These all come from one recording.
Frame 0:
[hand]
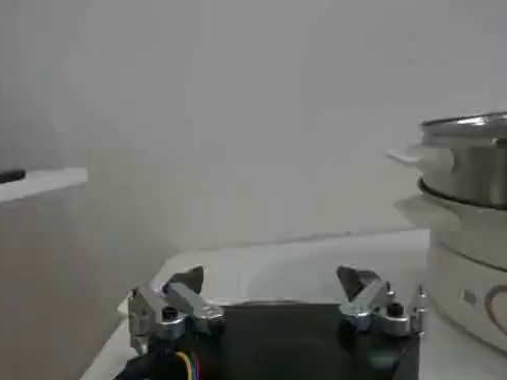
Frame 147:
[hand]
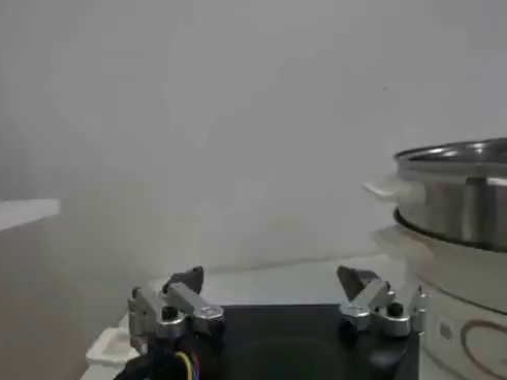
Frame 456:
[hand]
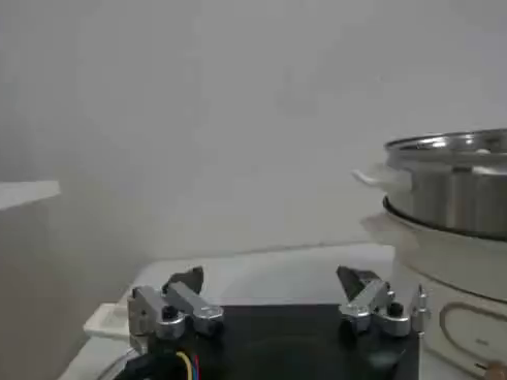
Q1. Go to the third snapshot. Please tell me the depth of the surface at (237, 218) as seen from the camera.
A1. 727 millimetres

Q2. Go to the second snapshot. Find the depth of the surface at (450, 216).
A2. 305 millimetres

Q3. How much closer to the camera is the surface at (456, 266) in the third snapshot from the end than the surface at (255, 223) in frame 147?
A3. 360 millimetres

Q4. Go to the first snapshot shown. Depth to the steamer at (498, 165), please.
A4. 284 millimetres

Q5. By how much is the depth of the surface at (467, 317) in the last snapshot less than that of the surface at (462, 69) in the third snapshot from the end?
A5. 318 millimetres

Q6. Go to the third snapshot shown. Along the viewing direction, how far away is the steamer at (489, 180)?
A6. 276 millimetres

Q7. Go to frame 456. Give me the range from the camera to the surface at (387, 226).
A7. 370 millimetres

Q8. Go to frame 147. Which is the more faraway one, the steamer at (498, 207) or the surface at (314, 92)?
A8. the surface at (314, 92)

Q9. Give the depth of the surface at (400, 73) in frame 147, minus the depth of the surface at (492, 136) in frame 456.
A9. 165 millimetres

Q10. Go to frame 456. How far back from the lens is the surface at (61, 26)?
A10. 640 millimetres

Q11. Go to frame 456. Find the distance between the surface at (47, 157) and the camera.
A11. 702 millimetres

